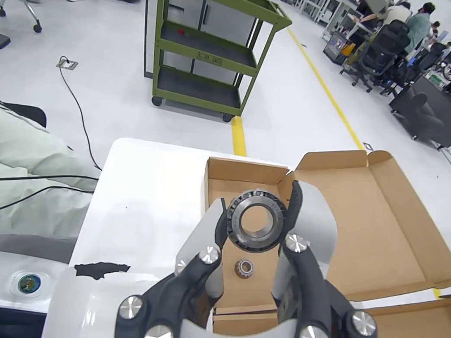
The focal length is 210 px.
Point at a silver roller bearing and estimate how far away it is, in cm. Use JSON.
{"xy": [263, 240], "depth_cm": 12.2}
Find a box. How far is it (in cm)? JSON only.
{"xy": [392, 249], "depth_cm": 42.0}
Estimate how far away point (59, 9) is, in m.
1.74
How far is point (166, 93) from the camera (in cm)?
135.9
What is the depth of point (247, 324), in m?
0.32
